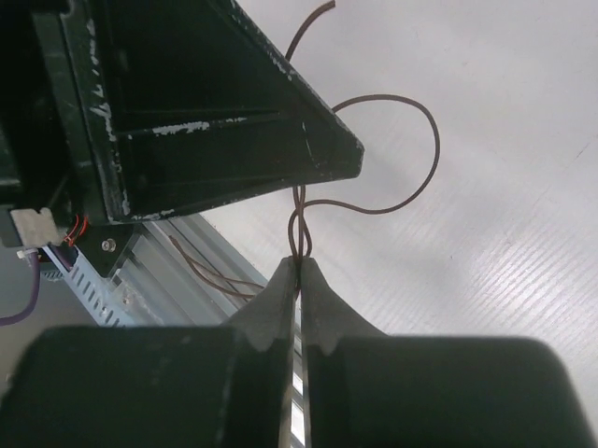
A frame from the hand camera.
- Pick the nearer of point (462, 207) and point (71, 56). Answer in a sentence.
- It looks like point (71, 56) is nearer.
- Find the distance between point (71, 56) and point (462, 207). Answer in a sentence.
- The distance is about 8.8 inches.
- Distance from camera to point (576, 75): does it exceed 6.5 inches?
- Yes
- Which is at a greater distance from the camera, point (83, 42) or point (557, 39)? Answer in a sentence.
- I think point (557, 39).
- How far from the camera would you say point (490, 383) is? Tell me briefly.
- 1.2 inches.
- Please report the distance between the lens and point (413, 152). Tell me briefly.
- 9.9 inches or so.
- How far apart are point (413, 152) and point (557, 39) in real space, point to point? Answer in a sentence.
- My estimate is 4.1 inches.
